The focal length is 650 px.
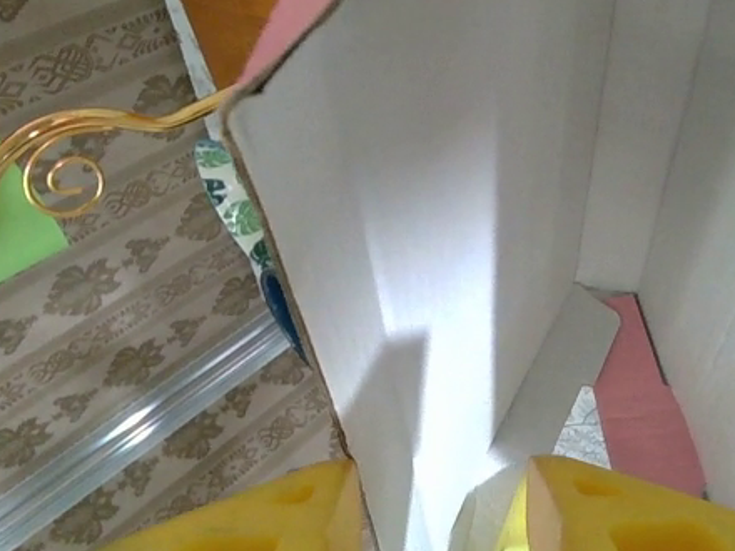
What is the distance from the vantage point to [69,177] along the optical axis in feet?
1.828

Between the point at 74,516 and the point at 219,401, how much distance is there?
19.1 centimetres

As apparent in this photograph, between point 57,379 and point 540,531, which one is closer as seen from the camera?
point 540,531

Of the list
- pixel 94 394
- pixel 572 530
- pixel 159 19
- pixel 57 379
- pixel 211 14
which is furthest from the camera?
pixel 94 394

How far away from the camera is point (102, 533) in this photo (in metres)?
0.745

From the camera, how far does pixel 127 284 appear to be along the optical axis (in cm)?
68.0

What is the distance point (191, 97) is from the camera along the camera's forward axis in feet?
1.925

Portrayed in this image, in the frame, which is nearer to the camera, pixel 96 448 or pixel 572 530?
pixel 572 530

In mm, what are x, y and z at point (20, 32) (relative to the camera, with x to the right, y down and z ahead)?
(-238, -168, 466)

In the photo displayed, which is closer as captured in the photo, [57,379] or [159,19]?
[159,19]

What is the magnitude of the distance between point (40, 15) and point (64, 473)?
1.652ft

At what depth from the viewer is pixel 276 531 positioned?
0.074 meters

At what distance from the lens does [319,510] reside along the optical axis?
78 mm

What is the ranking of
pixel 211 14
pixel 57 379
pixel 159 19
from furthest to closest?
pixel 57 379, pixel 159 19, pixel 211 14

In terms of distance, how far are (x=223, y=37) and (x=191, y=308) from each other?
0.418 m

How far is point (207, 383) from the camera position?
823 mm

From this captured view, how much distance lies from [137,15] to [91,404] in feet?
1.427

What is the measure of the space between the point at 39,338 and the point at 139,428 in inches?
7.50

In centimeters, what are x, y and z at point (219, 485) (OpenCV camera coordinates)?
(-16.4, 23.5, 76.7)

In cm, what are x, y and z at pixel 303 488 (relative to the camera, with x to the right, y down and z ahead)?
(-0.8, 2.7, 8.4)

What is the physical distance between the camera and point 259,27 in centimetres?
35.8

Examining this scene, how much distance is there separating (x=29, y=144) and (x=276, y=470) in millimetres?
547

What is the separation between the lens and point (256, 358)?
2.781 feet
